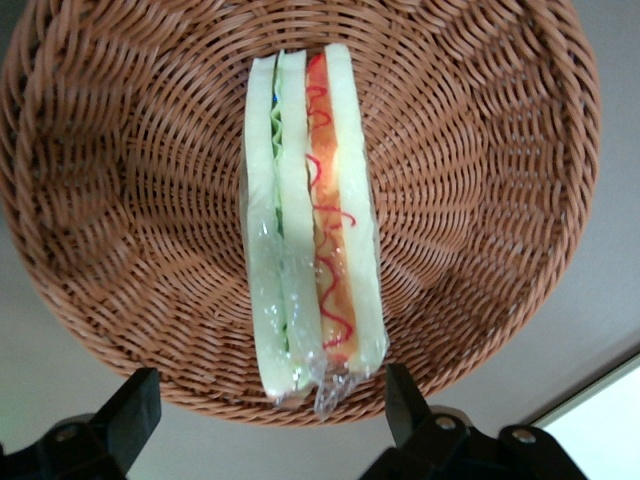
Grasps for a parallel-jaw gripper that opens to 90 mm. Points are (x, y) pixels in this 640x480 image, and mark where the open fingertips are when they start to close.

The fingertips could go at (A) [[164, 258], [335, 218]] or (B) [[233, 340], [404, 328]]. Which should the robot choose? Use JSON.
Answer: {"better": "B", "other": "finger_hits_object"}

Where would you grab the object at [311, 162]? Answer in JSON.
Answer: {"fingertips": [[224, 281], [400, 248]]}

